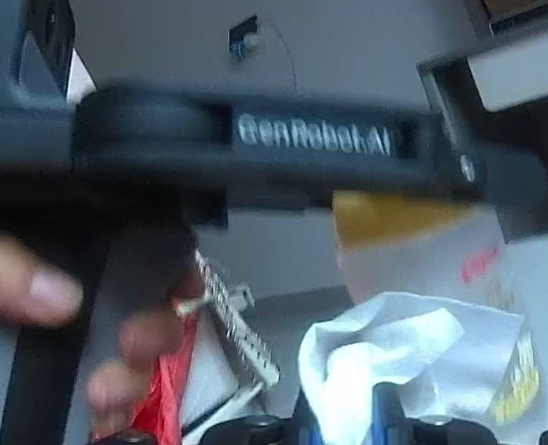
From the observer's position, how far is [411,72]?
2.487 meters

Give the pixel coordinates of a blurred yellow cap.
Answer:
(370, 207)

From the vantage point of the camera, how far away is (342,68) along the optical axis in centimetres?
265.8

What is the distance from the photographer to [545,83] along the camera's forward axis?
5.167 ft

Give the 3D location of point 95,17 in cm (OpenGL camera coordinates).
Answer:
(-111.8, 125.6, -338.9)

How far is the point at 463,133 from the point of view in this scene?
75.48 inches

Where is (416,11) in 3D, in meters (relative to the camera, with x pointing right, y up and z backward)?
(0.580, 0.909, -2.364)

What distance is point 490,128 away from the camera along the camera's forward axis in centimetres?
205.4

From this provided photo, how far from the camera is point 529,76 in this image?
1.604 metres

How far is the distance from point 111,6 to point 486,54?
2406mm

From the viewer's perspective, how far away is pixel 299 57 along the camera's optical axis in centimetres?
276.1

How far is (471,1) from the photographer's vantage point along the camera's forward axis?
222.0 cm
